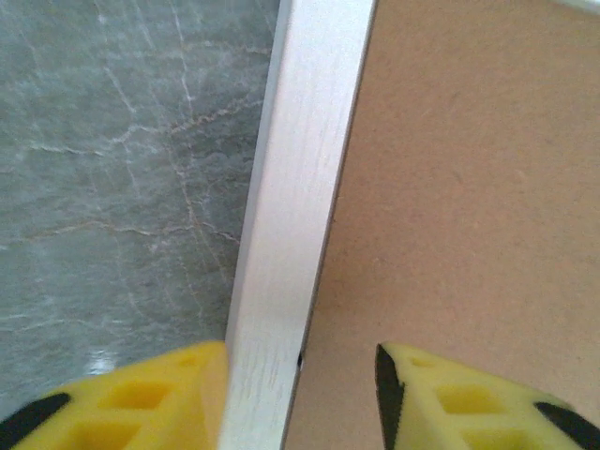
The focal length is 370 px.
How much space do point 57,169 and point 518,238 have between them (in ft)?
0.48

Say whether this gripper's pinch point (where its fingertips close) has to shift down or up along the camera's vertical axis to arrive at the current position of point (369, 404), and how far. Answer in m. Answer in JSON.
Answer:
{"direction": "down", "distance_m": 0.031}

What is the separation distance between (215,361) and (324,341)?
0.05 m

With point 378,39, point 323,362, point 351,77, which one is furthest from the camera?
point 323,362

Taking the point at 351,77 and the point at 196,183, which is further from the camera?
the point at 196,183

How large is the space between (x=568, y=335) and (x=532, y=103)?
88 millimetres

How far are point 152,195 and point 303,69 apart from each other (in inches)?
2.22

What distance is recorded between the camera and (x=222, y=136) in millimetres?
107

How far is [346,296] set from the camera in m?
0.12

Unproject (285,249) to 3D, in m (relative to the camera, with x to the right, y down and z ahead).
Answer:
(-0.002, 0.006, 0.091)

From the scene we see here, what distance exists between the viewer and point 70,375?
115mm

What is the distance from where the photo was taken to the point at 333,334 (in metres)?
0.13

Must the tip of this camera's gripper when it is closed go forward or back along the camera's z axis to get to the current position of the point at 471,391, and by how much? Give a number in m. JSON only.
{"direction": "back", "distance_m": 0.024}

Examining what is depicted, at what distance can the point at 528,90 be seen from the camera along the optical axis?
11.6cm

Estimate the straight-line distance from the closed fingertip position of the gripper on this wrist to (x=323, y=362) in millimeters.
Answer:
38

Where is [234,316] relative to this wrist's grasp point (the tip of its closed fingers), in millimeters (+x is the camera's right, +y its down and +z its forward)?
(-17, -11, 4)

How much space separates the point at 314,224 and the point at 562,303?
0.354 ft

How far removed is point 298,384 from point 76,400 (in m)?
0.08

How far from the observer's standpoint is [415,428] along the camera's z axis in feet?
0.20

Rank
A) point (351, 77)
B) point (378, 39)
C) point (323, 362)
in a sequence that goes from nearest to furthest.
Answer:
1. point (351, 77)
2. point (378, 39)
3. point (323, 362)

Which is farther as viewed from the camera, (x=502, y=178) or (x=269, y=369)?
(x=502, y=178)

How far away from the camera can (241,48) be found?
0.10m

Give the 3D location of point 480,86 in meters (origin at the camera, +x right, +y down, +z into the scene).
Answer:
(0.057, -0.043, 0.113)

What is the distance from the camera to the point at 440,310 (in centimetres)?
12.8

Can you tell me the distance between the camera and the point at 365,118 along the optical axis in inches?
4.36

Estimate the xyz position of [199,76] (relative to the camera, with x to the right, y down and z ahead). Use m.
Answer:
(-0.027, -0.041, 0.102)
